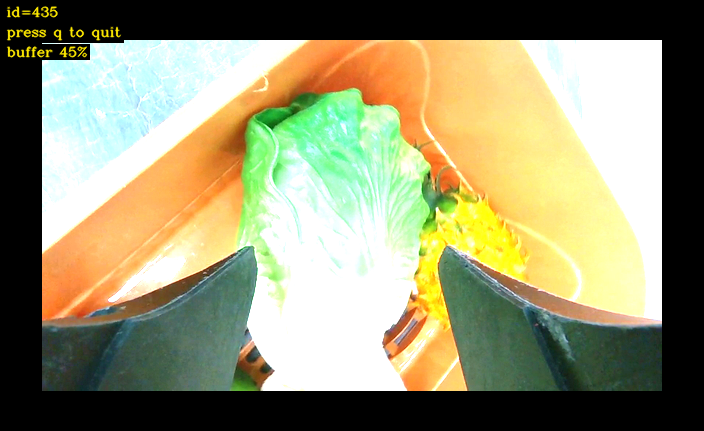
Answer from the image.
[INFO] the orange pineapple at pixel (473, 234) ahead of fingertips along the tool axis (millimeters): 47
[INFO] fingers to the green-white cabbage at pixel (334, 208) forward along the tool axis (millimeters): 24
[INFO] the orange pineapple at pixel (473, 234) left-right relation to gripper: right
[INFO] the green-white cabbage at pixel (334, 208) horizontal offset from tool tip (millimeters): 6 left
